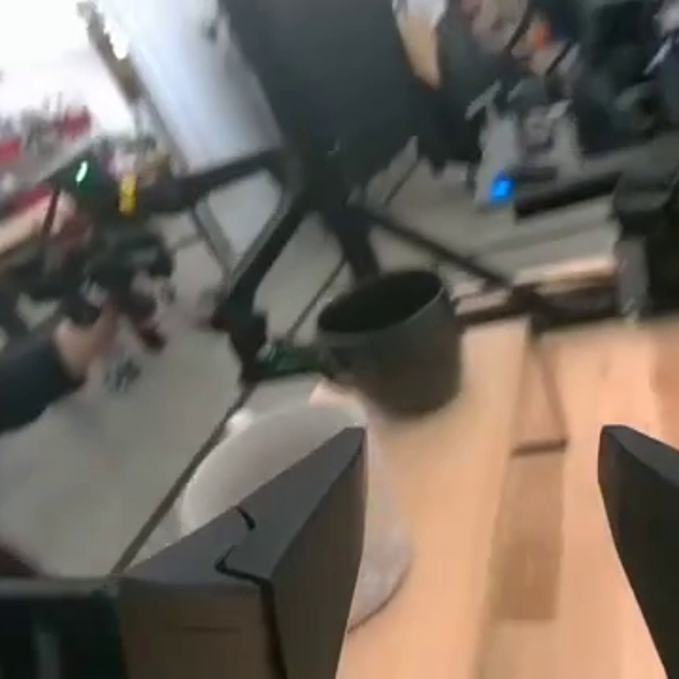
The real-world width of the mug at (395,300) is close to 99 millimetres.
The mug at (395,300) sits 503 millimetres from the camera.
